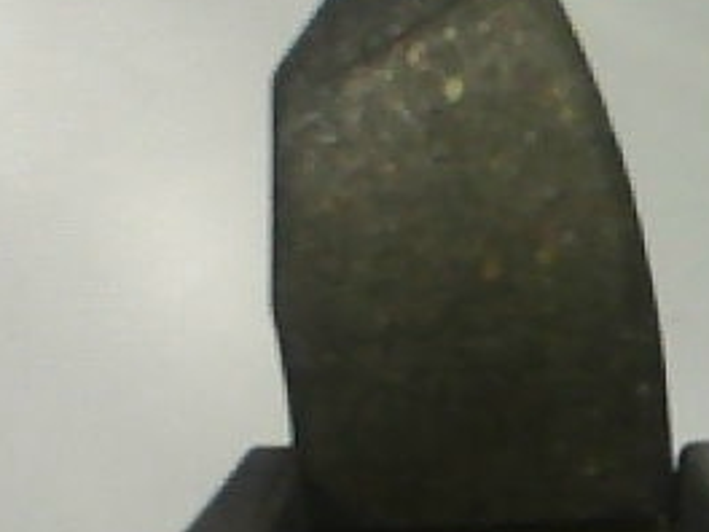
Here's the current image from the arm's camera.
<question>Determine whether the point at (x=452, y=197) is positioned at a distance of less than 0.05m from the camera. Reply YES or NO.</question>
<answer>NO</answer>
<question>Which lies at the greater depth: the point at (x=149, y=55) or the point at (x=455, y=425)? Reply in plain English.</question>
<answer>It would be the point at (x=149, y=55).</answer>
<question>So how far away from us is the point at (x=366, y=114) in this picture in metres? No need to be exact. Reply in plain English.</question>
<answer>Its depth is about 0.11m.</answer>
